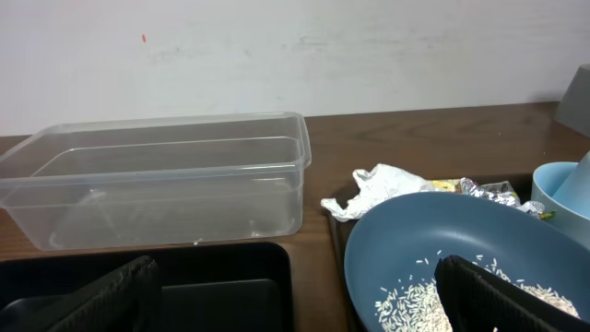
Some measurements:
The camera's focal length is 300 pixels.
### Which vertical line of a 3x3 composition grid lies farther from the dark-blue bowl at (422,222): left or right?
left

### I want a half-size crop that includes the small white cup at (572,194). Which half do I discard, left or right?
left

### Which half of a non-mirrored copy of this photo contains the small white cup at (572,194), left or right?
right

